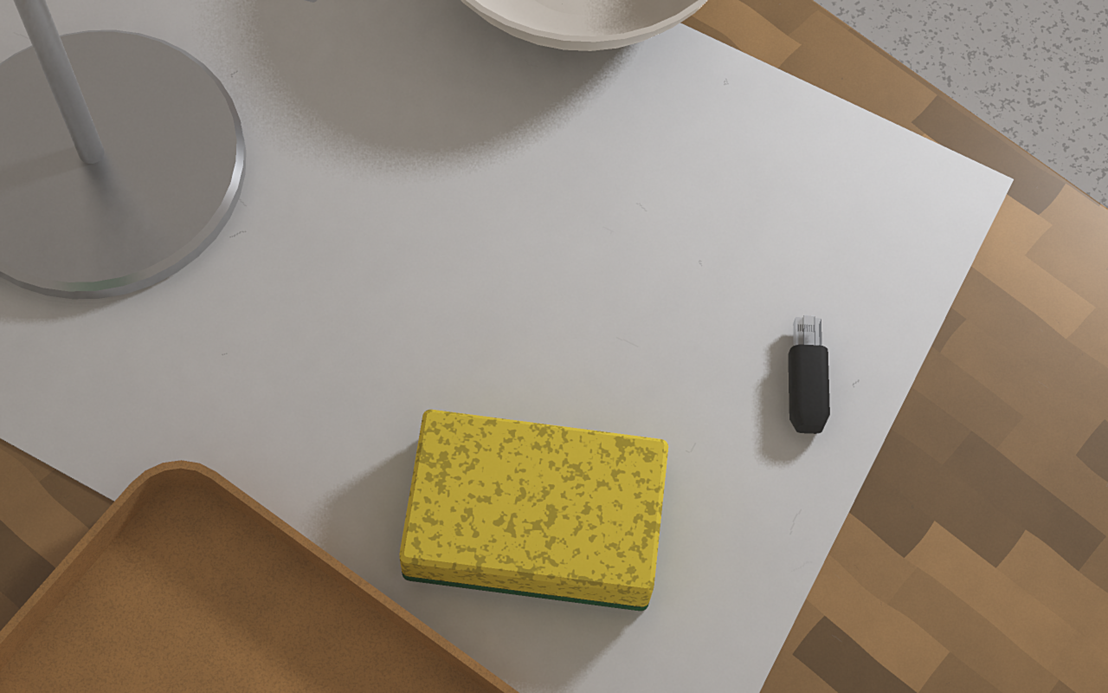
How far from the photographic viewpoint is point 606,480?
72.7 centimetres

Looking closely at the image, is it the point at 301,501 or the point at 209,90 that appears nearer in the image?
the point at 301,501

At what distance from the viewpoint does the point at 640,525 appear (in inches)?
28.34

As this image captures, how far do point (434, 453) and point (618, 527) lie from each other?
0.083 metres

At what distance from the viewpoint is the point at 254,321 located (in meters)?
0.782

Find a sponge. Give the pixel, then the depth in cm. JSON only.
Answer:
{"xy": [535, 510], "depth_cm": 72.1}

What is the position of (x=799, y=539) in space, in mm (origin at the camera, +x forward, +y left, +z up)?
(750, -105, -83)

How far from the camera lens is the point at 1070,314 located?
0.800m

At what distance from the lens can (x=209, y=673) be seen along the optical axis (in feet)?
2.344

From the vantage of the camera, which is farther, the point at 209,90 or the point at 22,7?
the point at 209,90

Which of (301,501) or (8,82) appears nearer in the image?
(301,501)

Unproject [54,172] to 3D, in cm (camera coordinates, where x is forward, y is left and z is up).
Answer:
(79.3, 22.7, 7.9)

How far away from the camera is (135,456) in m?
0.754

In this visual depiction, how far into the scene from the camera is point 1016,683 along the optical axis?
72.9cm

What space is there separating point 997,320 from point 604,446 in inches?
7.85

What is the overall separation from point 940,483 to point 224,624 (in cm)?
31.3

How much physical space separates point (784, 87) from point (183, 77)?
0.936 ft

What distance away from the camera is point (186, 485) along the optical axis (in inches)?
29.40
